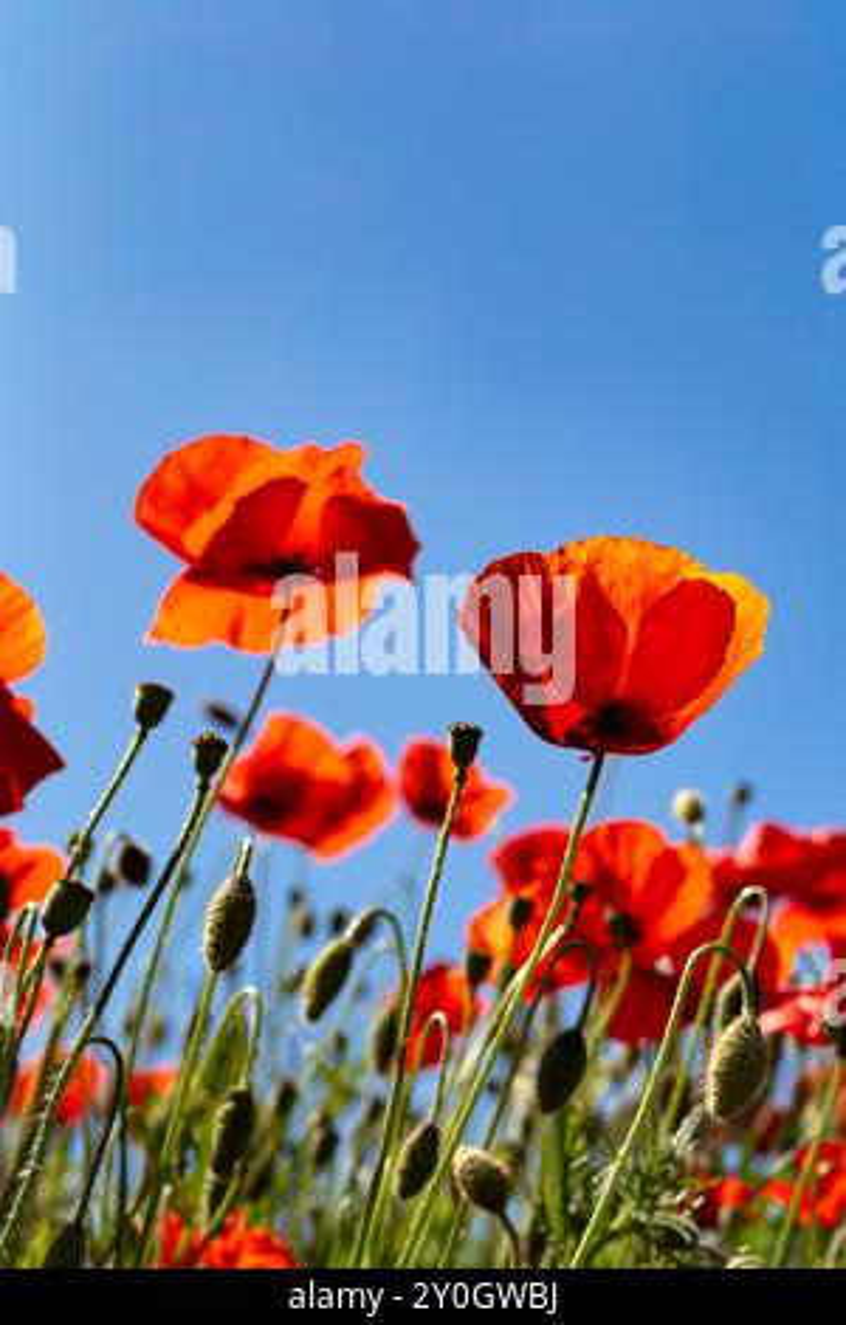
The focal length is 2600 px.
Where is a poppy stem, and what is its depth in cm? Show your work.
Pixel: (506, 1016)
Edge pixels: (404, 1264), (602, 756)
Apparent size = √((602 − 404)² + (1264 − 756)²) = 545 px
Physical size ≈ 12.1 cm
Distance from the camera = focal length × physical size ÷ apparent size = 2600 × 12.1 ÷ 545 = 57.7 cm
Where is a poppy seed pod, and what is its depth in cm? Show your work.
Pixel: (229, 923)
Edge pixels: (215, 974), (243, 875)
Apparent size = √((243 − 215)² + (974 − 875)²) = 103 px
Physical size ≈ 2.3 cm
Distance from the camera = focal length × physical size ÷ apparent size = 2600 × 2.3 ÷ 103 = 58.1 cm
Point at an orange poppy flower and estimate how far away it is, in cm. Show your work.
Pixel: (613, 641)
Edge pixels: (469, 635), (759, 646)
Apparent size = √((759 − 469)² + (646 − 635)²) = 290 px
Physical size ≈ 6.8 cm
Distance from the camera = focal length × physical size ÷ apparent size = 2600 × 6.8 ÷ 290 = 61.0 cm
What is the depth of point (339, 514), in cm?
68.4
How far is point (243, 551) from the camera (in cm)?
68.5
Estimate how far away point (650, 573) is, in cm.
60.6
